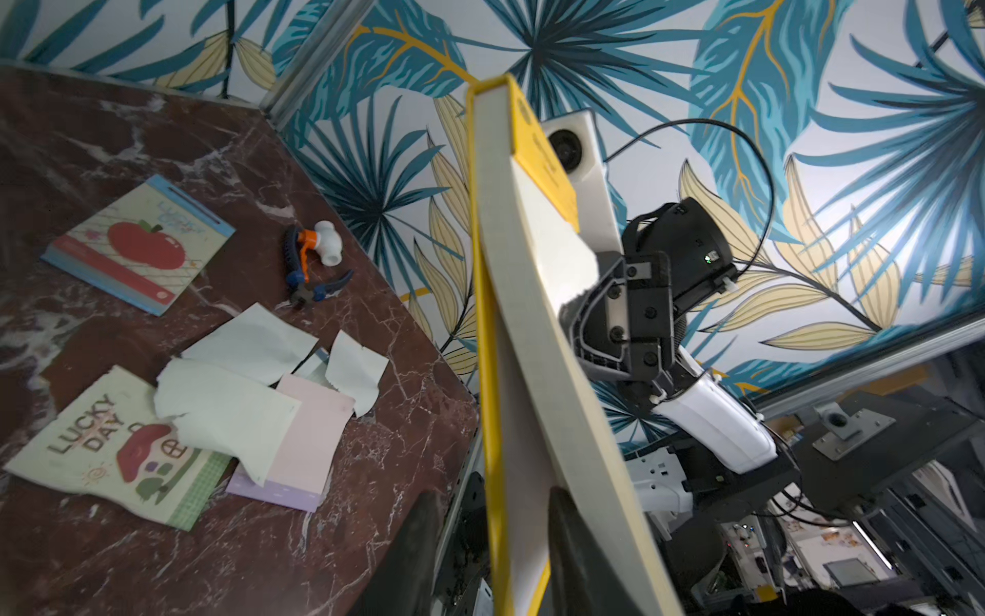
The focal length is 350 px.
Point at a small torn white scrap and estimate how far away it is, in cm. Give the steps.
Position in the image: (357, 366)
Opposite edges: (328, 361), (378, 391)
Size in the image = sqrt((378 - 328)^2 + (391 - 361)^2) = 58 px
Actual size: about 8.7 cm
Depth = focal length * actual size / size in the image = 350 * 8.7 / 58 = 52.5 cm
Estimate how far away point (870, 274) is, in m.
0.59
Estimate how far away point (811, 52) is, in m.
0.50
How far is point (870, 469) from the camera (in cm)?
54.7
